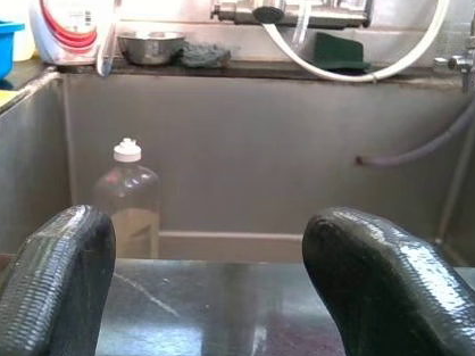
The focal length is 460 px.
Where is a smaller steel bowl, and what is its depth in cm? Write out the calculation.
Position in the image: (143, 48)
Endpoints: (121, 48), (181, 48)
Span in the image = 181 - 121 = 60 px
True span ≈ 7.1 cm
Depth = focal length × true span / span in the image = 460 × 7.1 / 60 = 54.4 cm
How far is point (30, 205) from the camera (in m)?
0.439
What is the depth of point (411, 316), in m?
0.063
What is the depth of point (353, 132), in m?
0.568
